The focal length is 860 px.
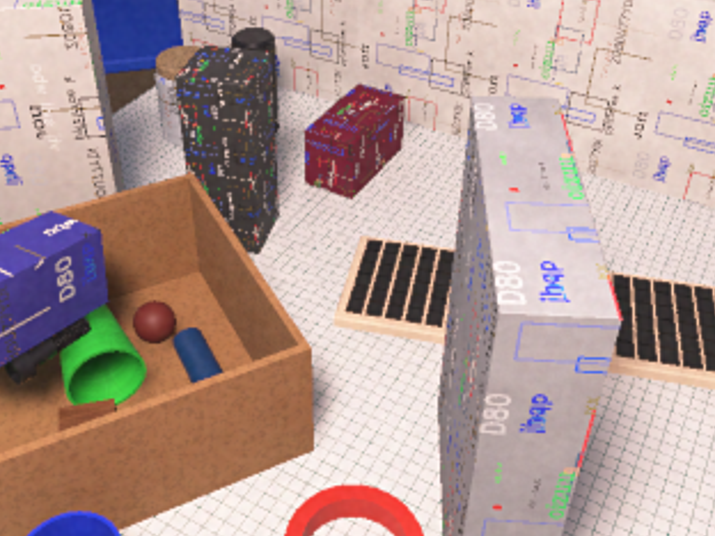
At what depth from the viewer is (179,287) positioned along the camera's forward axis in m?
0.858

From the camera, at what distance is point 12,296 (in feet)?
2.076

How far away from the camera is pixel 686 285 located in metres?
0.856

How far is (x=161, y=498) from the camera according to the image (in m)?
0.654

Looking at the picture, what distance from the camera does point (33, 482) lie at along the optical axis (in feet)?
1.895

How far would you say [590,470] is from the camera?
2.323 feet

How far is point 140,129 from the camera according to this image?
1.093 m

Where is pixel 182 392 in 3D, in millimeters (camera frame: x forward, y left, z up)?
(601, 124, -87)

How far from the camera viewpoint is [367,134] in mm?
957

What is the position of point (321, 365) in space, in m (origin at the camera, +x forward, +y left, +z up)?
(0.787, 0.033, -0.088)

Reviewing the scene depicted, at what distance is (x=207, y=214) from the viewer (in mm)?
774

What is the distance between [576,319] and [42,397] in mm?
517

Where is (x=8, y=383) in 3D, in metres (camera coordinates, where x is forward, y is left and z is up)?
(0.756, 0.313, -0.103)
